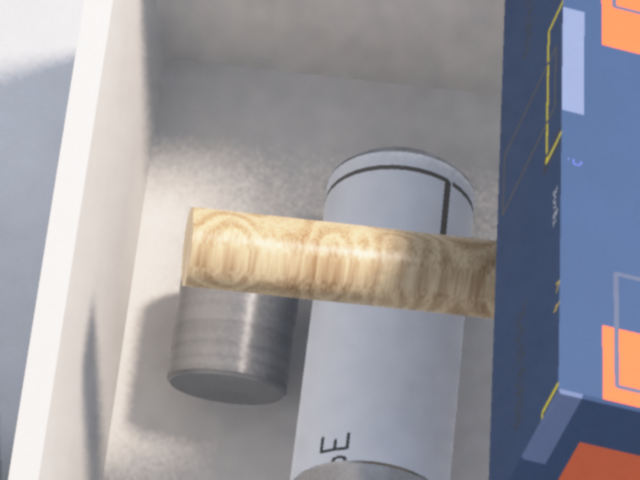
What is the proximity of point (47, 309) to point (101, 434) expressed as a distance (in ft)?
0.468

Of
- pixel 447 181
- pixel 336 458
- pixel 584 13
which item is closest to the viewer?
pixel 584 13

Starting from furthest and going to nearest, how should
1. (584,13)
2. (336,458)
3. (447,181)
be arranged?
(447,181)
(336,458)
(584,13)

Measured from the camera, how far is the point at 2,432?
0.963 metres

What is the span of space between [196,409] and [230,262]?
0.158 metres

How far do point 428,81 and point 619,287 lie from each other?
0.298 metres

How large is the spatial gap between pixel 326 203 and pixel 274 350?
0.188ft

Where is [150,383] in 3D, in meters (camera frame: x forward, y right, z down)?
(0.965, -0.061, 0.052)

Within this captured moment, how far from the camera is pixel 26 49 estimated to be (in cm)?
100.8

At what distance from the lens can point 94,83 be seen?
822mm

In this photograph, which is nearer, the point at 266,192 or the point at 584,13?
the point at 584,13

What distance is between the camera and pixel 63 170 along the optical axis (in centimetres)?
81.3

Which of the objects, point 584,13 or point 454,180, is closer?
point 584,13

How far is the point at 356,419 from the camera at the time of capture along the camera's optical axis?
878mm

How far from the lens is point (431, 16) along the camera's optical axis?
3.065 ft

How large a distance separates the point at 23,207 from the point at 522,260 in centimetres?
29.1

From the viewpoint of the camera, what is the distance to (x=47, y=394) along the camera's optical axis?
0.792 m

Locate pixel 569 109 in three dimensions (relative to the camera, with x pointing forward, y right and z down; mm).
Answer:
(747, 70, -36)

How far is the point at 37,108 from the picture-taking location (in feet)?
3.283

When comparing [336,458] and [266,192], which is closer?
[336,458]

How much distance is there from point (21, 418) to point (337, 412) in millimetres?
132

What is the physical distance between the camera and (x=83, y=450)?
887 millimetres

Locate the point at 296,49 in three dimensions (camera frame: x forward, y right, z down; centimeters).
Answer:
(97.9, -0.9, -7.0)
